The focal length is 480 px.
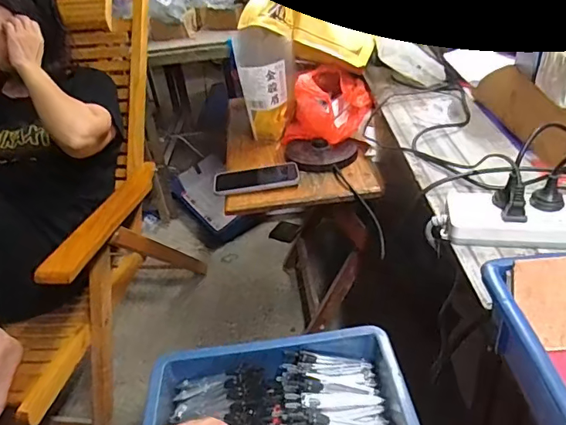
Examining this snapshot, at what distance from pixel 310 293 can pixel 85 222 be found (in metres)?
0.593

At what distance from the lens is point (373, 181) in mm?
894

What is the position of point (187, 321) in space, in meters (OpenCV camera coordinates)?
(-0.274, 0.311, 1.374)

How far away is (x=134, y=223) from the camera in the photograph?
116.5cm

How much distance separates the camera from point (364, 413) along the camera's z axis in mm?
549

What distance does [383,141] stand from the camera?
91.4 cm

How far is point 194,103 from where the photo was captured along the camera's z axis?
202.9 centimetres

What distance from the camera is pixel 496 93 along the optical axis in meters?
0.764

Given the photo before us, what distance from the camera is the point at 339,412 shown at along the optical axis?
54.4 cm

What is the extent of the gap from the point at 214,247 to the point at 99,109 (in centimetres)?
77.1

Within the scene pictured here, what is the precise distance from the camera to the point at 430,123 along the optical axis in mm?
816

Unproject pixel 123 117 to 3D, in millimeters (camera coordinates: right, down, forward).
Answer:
(-381, -226, 1147)

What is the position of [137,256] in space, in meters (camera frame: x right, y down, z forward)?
(-0.354, 0.106, 1.164)

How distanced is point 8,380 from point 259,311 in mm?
683

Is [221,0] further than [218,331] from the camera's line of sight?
Yes

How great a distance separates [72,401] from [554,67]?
4.028 ft

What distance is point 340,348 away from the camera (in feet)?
1.974

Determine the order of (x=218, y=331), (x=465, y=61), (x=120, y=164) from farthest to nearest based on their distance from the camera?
(x=218, y=331)
(x=120, y=164)
(x=465, y=61)

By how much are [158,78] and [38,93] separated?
1.333 m

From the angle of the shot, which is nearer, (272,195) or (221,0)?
(272,195)

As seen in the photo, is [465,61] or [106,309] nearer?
[465,61]

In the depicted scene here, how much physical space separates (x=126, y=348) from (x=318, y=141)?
0.772 m

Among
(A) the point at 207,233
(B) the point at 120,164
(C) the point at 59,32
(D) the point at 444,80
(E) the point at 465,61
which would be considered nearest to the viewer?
(E) the point at 465,61
